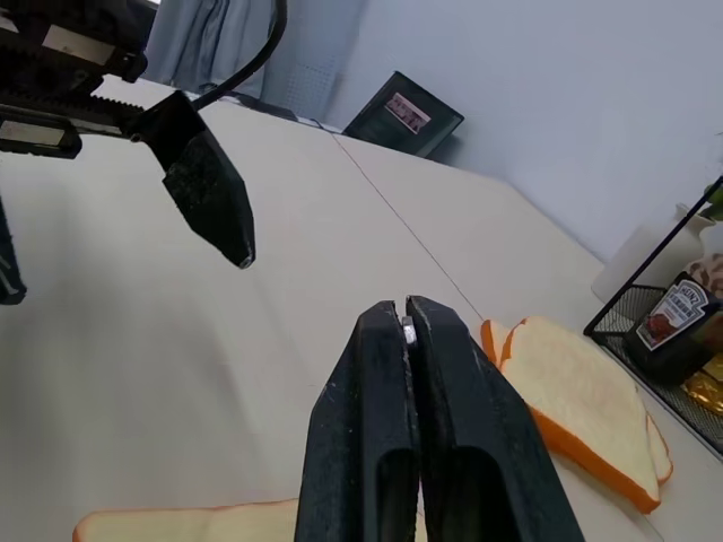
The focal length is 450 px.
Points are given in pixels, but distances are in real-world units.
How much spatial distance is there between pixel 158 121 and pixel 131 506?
0.482 feet

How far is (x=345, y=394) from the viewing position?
70 mm

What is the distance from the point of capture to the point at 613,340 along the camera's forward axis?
0.46 meters

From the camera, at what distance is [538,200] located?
802mm

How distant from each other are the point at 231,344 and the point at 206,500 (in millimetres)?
87

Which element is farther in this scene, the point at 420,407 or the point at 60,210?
the point at 60,210

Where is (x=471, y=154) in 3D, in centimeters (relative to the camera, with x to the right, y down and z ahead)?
(24.7, -25.2, 94.9)

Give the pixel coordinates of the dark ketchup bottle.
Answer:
(676, 322)

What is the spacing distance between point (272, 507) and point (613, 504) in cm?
21.5

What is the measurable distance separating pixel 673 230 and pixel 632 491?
253mm

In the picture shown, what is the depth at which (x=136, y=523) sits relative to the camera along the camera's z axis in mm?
144

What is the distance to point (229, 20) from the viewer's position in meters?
1.19

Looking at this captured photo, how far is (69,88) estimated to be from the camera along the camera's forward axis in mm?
155

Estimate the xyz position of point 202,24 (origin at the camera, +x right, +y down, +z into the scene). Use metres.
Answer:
(-0.423, -0.685, 1.216)

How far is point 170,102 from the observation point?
176 millimetres

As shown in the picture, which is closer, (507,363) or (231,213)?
(231,213)

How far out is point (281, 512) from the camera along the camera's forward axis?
170 mm

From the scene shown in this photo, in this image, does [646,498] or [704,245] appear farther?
[704,245]
